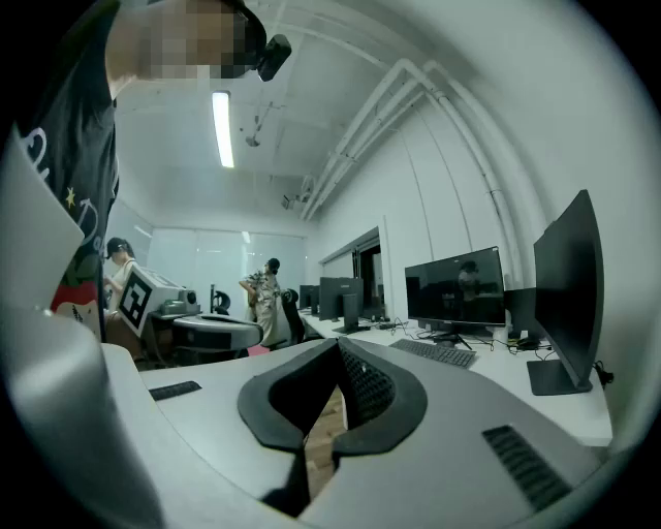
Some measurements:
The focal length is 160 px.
farther target (the spot at <422, 306>, the keyboard located at <439, 353>) ... The spot at <422, 306>
depth of the spot at <292, 287> ... 349cm
depth at the spot at <440, 153> ... 98cm
distance from camera to the spot at <282, 271> ... 345cm
sensor-to-spot at <382, 248> distance ... 162cm
the spot at <327, 330> or the spot at <381, 184> nearer camera ... The spot at <327, 330>
estimated 3D distance, the spot at <422, 306> to the keyboard located at <439, 353> ... 38cm
